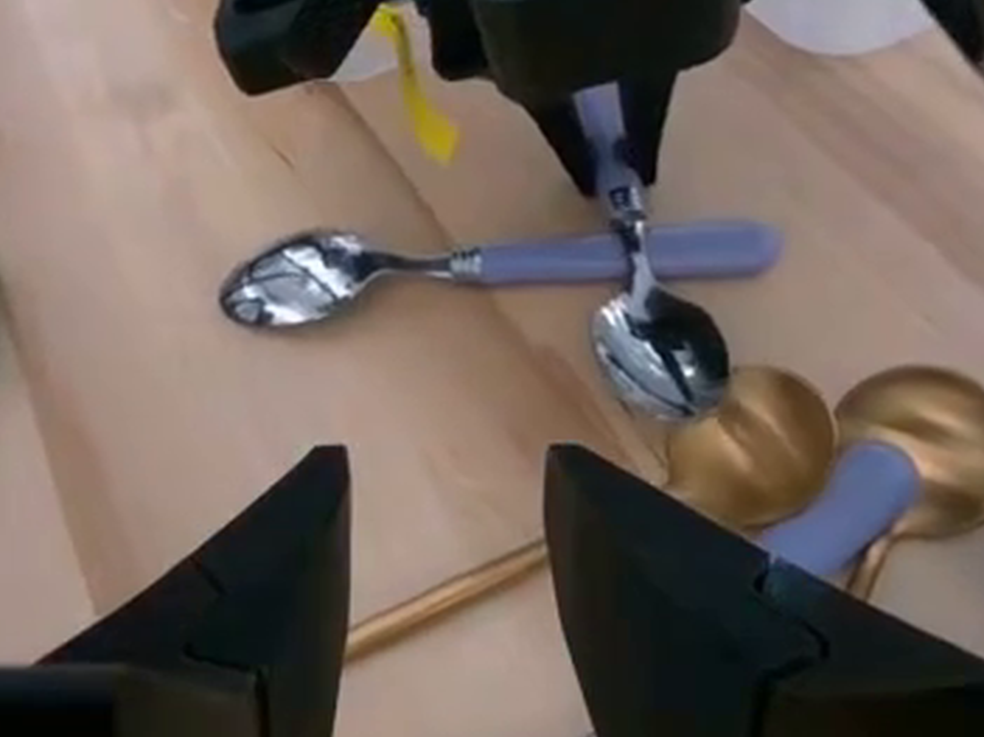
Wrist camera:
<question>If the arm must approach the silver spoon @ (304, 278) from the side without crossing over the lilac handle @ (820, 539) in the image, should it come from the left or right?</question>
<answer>left</answer>
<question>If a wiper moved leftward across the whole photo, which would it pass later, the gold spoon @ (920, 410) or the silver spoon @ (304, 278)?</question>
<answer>the silver spoon</answer>
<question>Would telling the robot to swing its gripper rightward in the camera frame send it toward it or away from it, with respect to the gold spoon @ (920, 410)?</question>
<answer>toward it</answer>
